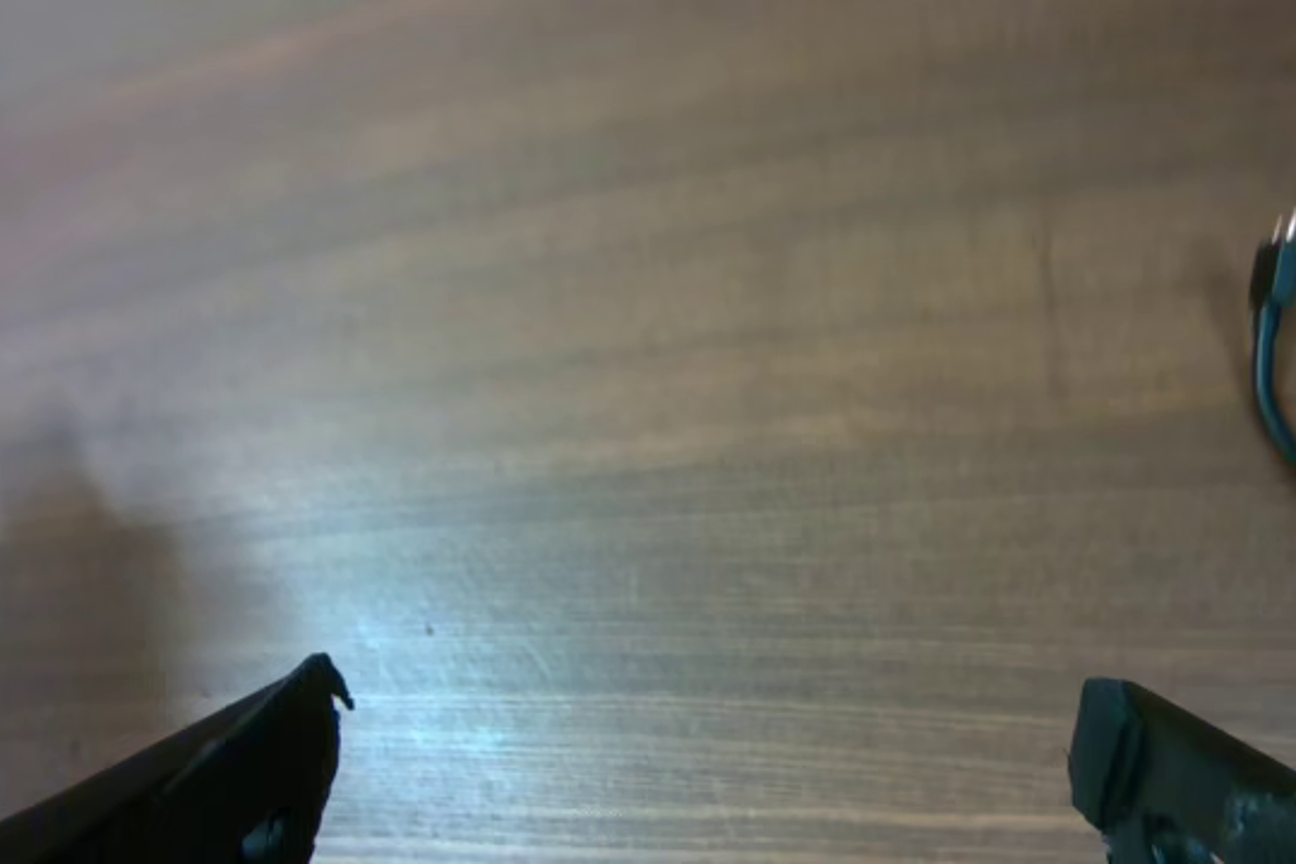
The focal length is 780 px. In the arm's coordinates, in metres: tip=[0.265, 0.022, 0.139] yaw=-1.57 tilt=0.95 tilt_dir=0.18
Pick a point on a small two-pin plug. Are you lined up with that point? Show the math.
Small two-pin plug: at (1278, 260)
Going straight down, the gripper lands at: (848, 798)
Gap right in the image ~ 0.150 m
Gap up in the image ~ 0.151 m
Image right, in the arm's axes = (cos(yaw), sin(yaw)) = (cos(-1.57), sin(-1.57)) = (0.001, -1.000)
Image up, in the arm's axes = (-sin(yaw), cos(yaw)) = (1.000, 0.001)
Move = gap right * image right + gap up * image up = 0.150 * (0.001, -1.000) + 0.151 * (1.000, 0.001) = (0.151, -0.150) m
New position = tip + move = (0.265, 0.022) + (0.151, -0.150) = (0.416, -0.128) m
Distance to move = sqrt(0.151**2 + (-0.150)**2) = 0.213 m
Lined up (within 0.02 m)? 0.213 >= 0.02, so no
